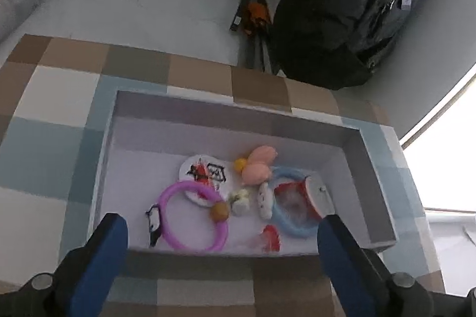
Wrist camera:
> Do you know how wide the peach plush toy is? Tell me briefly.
Just about 30 mm.
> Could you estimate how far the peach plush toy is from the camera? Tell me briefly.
222 mm.
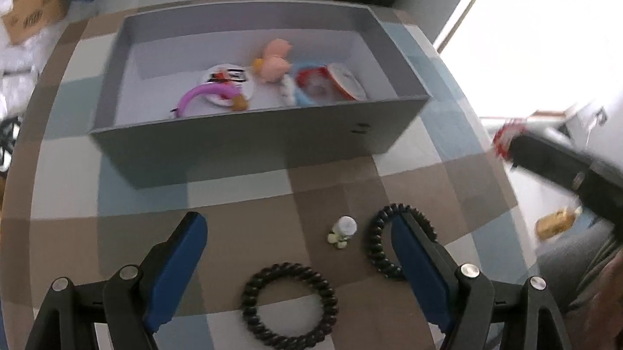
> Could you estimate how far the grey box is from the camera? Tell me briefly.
171 mm.
